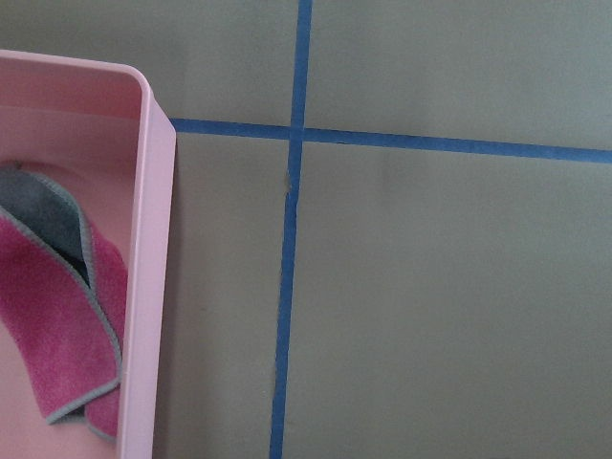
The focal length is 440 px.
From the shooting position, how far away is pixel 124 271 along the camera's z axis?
319 millimetres

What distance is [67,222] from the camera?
305 millimetres

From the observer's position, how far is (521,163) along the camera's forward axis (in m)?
0.354

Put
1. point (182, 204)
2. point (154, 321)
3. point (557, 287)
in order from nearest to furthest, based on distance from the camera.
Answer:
point (154, 321) < point (182, 204) < point (557, 287)

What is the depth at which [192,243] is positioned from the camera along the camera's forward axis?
342 millimetres

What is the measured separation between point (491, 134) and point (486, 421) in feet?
0.768

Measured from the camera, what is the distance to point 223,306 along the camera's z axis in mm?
345

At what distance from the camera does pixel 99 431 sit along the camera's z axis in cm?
32.3

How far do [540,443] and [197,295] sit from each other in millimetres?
308

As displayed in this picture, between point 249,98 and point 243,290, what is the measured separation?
14.8 centimetres

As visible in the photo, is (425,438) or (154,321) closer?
(154,321)

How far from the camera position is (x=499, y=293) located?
0.359 metres

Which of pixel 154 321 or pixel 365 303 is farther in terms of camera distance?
pixel 365 303

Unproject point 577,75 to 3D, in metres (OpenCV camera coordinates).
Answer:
(0.217, -0.123, 0.354)

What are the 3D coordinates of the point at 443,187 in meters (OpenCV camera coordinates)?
(0.108, -0.032, 0.351)

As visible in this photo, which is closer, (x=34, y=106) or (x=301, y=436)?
(x=34, y=106)

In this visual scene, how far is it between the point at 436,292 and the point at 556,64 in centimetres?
20.6

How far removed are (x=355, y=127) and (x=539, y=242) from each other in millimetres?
177

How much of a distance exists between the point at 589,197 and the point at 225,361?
1.058 feet

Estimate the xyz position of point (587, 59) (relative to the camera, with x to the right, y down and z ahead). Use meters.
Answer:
(0.225, -0.135, 0.354)

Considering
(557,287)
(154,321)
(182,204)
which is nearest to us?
(154,321)

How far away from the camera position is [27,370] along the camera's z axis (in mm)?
334

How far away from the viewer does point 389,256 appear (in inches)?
13.84
